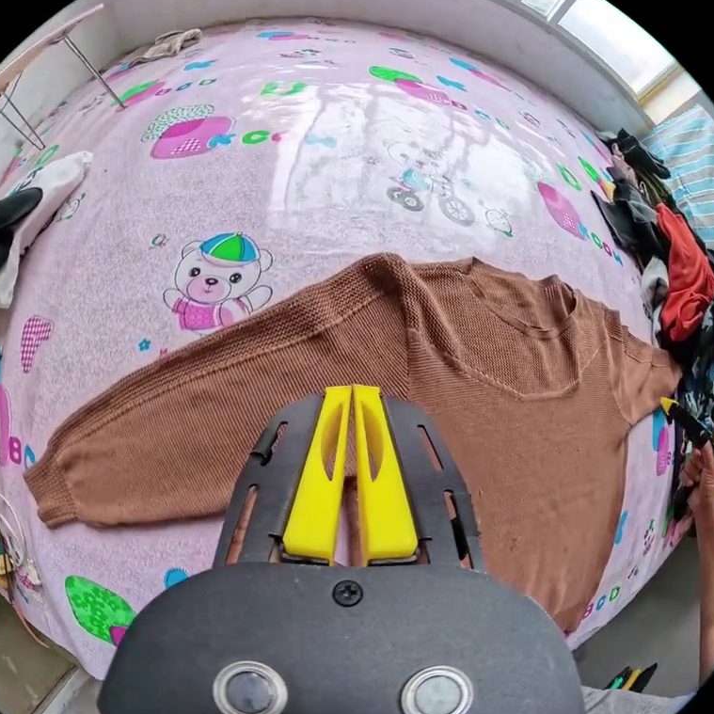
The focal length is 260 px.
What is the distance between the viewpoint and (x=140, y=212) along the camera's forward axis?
0.818 ft

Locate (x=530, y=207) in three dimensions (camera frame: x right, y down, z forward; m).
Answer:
(0.303, -0.269, 0.372)

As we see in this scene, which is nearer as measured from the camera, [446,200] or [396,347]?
[396,347]

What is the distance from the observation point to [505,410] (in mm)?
256

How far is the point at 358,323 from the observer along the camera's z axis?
24.8 cm

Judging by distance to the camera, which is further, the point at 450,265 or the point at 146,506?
the point at 450,265

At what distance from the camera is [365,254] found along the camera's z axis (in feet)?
0.919

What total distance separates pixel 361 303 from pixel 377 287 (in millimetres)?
23

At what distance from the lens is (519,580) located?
211mm

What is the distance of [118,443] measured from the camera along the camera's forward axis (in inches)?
7.39

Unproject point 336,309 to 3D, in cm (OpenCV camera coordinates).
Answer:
(-1.9, -4.5, 24.4)

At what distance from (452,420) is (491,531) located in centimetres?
13.8

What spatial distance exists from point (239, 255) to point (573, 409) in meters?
0.442

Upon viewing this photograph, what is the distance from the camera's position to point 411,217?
306mm

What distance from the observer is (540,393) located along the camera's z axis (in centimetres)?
27.1

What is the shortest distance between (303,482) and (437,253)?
0.301m

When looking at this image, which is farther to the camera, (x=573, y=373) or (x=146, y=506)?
(x=573, y=373)

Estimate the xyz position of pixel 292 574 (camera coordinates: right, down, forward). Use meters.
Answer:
(-0.013, 0.046, 0.043)

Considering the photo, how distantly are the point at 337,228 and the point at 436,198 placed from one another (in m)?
0.156

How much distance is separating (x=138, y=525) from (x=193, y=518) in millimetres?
72

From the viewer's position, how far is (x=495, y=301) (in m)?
0.290
